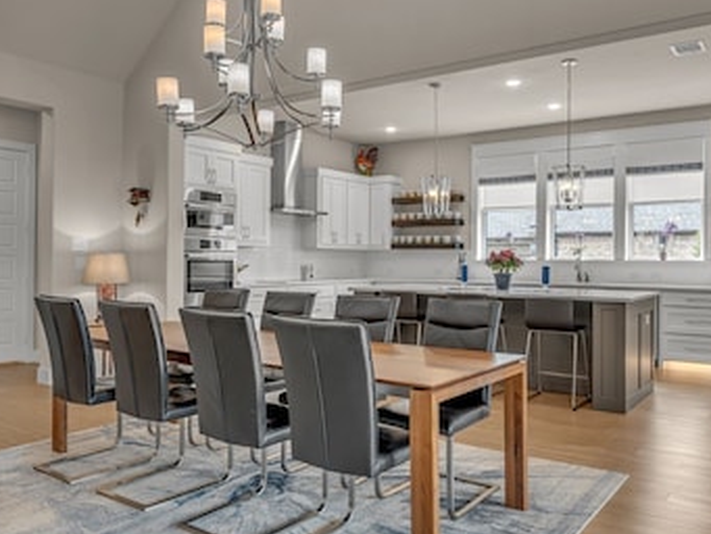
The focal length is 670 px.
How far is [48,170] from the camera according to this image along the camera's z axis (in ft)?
19.8

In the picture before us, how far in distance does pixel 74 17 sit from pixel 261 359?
165 inches

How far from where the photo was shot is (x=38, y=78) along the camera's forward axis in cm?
589

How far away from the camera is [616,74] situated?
586 cm

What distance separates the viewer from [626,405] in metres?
4.99

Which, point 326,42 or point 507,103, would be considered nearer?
point 326,42

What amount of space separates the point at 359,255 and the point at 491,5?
218 inches

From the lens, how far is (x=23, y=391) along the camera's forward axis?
5.66 m

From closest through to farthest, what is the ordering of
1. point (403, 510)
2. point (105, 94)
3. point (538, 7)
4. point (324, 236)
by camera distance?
point (403, 510)
point (538, 7)
point (105, 94)
point (324, 236)

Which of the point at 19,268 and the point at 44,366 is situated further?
the point at 19,268

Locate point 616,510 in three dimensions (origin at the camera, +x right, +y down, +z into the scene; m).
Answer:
(1.21, 1.12, 3.09)

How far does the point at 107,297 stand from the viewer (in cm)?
609

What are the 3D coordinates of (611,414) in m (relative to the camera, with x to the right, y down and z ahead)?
(1.92, 1.10, 4.97)

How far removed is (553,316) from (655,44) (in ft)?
7.31

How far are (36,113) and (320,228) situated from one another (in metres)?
3.40

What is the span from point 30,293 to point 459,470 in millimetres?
5310

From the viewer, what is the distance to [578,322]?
5341mm

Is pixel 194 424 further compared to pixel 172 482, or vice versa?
pixel 194 424

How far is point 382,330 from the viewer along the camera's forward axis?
3935 millimetres

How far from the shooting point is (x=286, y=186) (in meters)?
7.79

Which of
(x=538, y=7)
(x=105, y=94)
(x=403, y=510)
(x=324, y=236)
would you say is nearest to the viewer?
(x=403, y=510)

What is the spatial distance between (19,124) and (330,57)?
12.0ft

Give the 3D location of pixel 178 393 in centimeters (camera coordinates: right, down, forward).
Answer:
(-95, 68, 363)
